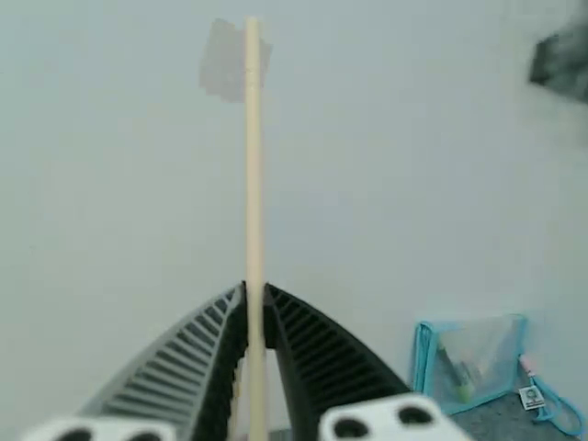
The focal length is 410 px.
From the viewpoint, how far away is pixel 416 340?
0.52 meters

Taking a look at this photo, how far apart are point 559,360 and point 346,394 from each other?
25.27 inches

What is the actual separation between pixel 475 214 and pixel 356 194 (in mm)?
183

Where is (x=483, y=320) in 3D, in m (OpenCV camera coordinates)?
(0.249, 0.129, 0.549)

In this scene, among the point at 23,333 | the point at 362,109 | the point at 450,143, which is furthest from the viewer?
the point at 450,143

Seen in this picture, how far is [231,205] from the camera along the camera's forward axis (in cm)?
36.9

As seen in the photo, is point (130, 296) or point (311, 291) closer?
point (130, 296)

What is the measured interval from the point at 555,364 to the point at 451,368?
0.575 ft

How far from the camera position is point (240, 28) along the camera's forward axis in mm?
335

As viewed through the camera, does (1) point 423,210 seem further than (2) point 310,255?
Yes

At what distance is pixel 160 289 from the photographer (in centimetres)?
35.8

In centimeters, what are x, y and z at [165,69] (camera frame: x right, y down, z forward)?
(-9.8, -11.6, 31.7)

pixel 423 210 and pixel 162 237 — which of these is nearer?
pixel 162 237

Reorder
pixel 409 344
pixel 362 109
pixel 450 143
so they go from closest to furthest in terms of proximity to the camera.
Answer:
pixel 362 109
pixel 450 143
pixel 409 344

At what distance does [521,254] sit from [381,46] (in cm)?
35.6

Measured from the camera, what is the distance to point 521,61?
48.2 centimetres

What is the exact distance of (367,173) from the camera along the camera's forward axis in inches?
16.76

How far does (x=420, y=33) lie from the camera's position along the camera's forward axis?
41.1 cm

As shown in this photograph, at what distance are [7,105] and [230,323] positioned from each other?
265 millimetres

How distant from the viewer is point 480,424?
552mm

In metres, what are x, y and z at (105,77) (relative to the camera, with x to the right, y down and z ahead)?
(-0.136, -0.104, 0.300)

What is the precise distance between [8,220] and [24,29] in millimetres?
129

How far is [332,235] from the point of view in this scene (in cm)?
42.6
